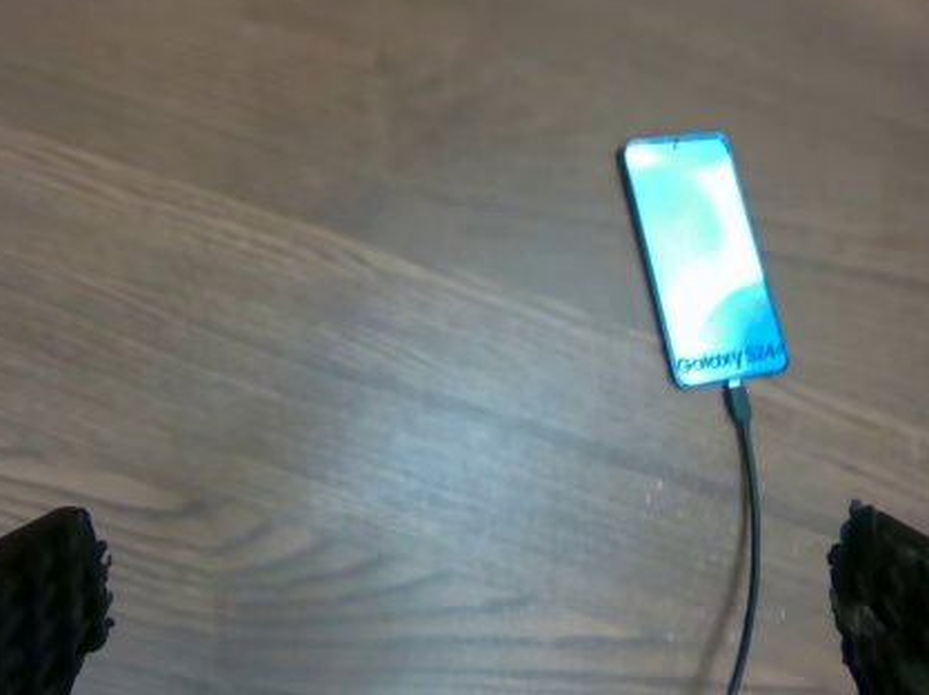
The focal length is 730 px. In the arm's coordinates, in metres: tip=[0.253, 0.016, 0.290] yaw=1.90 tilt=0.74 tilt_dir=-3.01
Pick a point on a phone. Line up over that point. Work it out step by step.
Phone: at (718, 316)
Going straight down, the gripper lands at: (345, 509)
Error right in the image ≈ 0.217 m
Error up in the image ≈ 0.114 m
Image right, in the arm's axes = (cos(yaw), sin(yaw)) = (cos(1.90), sin(1.90)) = (-0.323, 0.946)
Image up, in the arm's axes = (-sin(yaw), cos(yaw)) = (-0.946, -0.323)
Move = error right × image right + error up × image up = 0.217 × (-0.323, 0.946) + 0.114 × (-0.946, -0.323) = (-0.178, 0.168) m
New position = tip + move = (0.253, 0.016) + (-0.178, 0.168) = (0.075, 0.184) m
Distance to move = √((-0.178)² + 0.168²) = 0.245 m
Lined up to begin with (within 0.02 m)? 0.245 ≥ 0.02, so no
